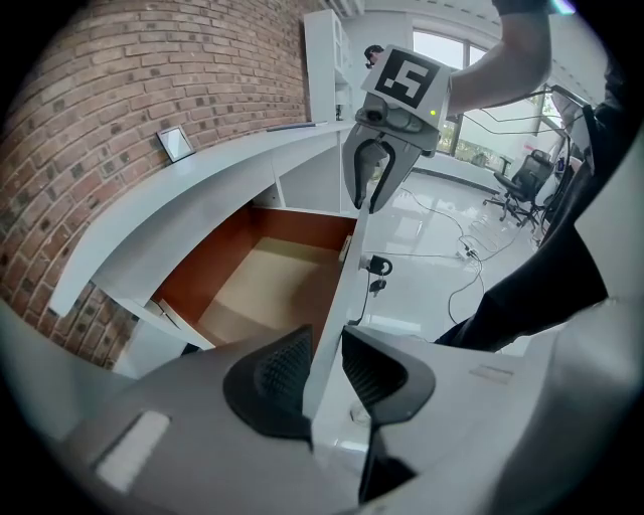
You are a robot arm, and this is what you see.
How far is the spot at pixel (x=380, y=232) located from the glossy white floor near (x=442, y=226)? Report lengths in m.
About 0.644 metres.
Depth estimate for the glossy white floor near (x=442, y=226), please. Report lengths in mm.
Its depth is about 1189 millimetres.
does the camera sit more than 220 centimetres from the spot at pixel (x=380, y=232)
No
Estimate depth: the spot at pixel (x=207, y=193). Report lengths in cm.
I'd estimate 16.4 centimetres.
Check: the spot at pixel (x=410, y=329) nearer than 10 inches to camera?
No
